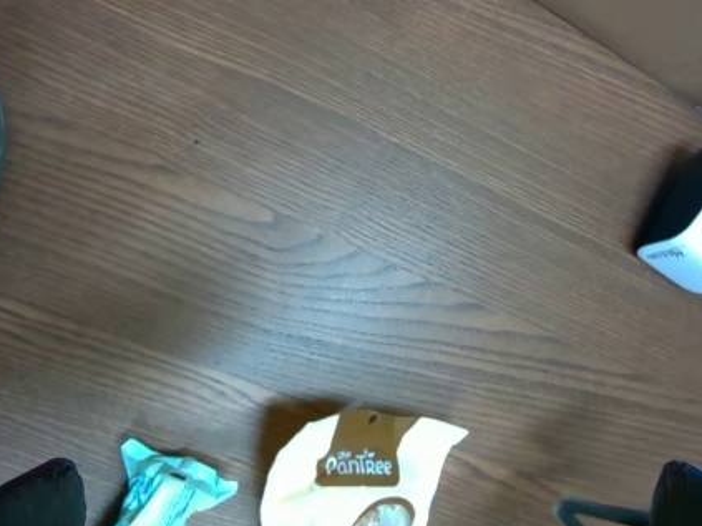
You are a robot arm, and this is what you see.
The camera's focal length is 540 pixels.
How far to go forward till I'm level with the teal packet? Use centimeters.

19.0

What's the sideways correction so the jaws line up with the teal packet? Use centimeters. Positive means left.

+11.9

